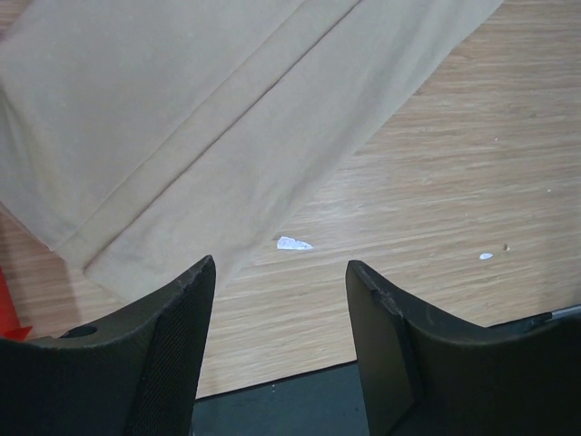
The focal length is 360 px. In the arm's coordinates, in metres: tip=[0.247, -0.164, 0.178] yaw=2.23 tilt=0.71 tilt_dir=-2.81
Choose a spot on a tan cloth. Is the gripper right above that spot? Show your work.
Tan cloth: pixel (170, 127)
Going straight down, the gripper lands at: (233, 200)
Offset right in the image ≈ -0.048 m
Offset up in the image ≈ 0.060 m
Image right, in the arm's axes = (cos(yaw), sin(yaw)) = (cos(2.23), sin(2.23)) = (-0.612, 0.790)
Image up, in the arm's axes = (-sin(yaw), cos(yaw)) = (-0.790, -0.612)
Move = offset right · image right + offset up · image up = -0.048 · (-0.612, 0.790) + 0.060 · (-0.790, -0.612) = (-0.018, -0.075) m
New position = tip + move = (0.247, -0.164) + (-0.018, -0.075) = (0.229, -0.239) m
Length of the move = √((-0.018)² + (-0.075)²) = 0.077 m
Lined up (within 0.02 m)? 0.077 ≥ 0.02, so no
